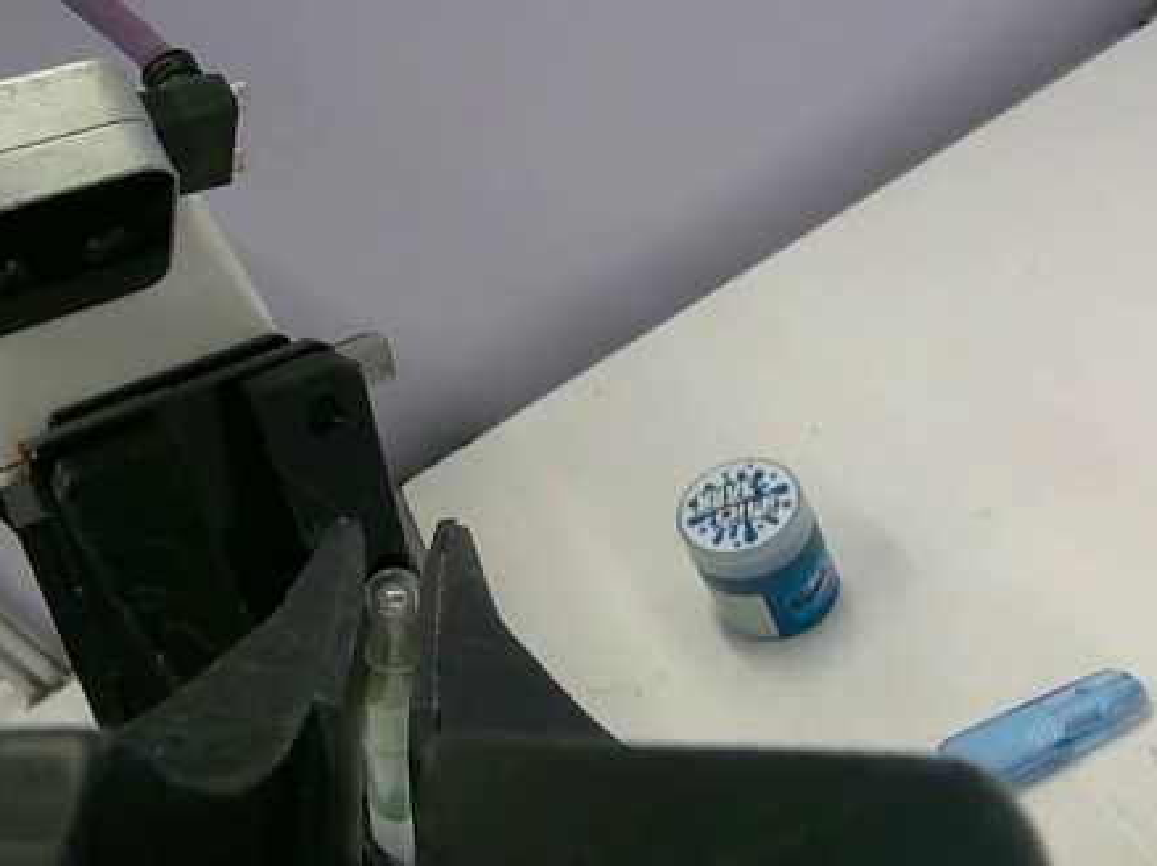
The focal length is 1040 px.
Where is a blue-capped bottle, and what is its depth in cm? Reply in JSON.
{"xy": [751, 534], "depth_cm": 49.0}
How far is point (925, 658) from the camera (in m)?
0.479
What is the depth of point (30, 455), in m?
0.181
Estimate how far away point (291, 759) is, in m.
0.067
